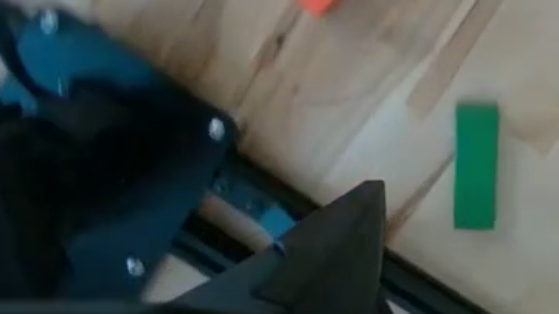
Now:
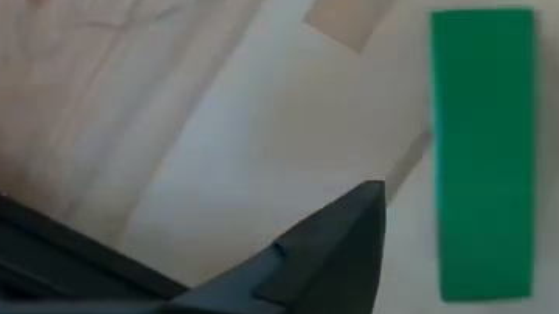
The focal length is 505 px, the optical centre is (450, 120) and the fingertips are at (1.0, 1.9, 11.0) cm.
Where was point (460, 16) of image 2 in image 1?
[467, 108]
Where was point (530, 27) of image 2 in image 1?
[495, 114]
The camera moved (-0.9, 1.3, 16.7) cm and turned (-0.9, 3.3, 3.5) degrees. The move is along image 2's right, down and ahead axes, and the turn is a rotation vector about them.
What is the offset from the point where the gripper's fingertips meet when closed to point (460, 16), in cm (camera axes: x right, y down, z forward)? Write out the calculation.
In image 1: (467, 108)
Lens distortion: small
With the camera's turn undone = (467, 108) rotated by (0.9, -3.3, -3.5) degrees = (437, 100)
Disparity in y = 100 - 16 = 84 px
Pixels from centre = 100 - 120 = -20 px
Depth = (focal length * move down - pixels from centre * move ahead) / disparity = (505 * 1.3 - (-20) * 16.7) / 84 = (656.5 - (-334)) / 84 = 990.5 / 84 = 11.8 cm
Right of the camera = (x - centre x) * depth / focal length = (460 - 450) * 11.8 / 505 = 0.2 cm
Down from the camera = (y - centre y) * depth / focal length = (16 - 120) * 11.8 / 505 = -2.4 cm
From the fingertips = (right, down, depth) - fingertips = (0.2, -2.4, 11.8) - (1.0, 1.9, 11.0) = (-0.8, -4.3, 0.8) cm
Would the fingertips close on that exact spot? no
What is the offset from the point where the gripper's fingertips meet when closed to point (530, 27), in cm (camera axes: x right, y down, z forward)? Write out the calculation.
In image 1: (495, 114)
Lens distortion: small
With the camera's turn undone = (495, 114) rotated by (0.9, -3.3, -3.5) degrees = (465, 104)
Disparity in y = 104 - 27 = 77 px
Pixels from centre = 104 - 120 = -16 px
Depth = (focal length * move down - pixels from centre * move ahead) / disparity = (505 * 1.3 - (-16) * 16.7) / 77 = (656.5 - (-267.2)) / 77 = 923.7 / 77 = 12.0 cm
Right of the camera = (x - centre x) * depth / focal length = (530 - 450) * 12.0 / 505 = 1.9 cm
Down from the camera = (y - centre y) * depth / focal length = (27 - 120) * 12.0 / 505 = -2.2 cm
From the fingertips = (right, down, depth) - fingertips = (1.9, -2.2, 12.0) - (1.0, 1.9, 11.0) = (0.9, -4.1, 1.0) cm
Would the fingertips close on that exact spot? no
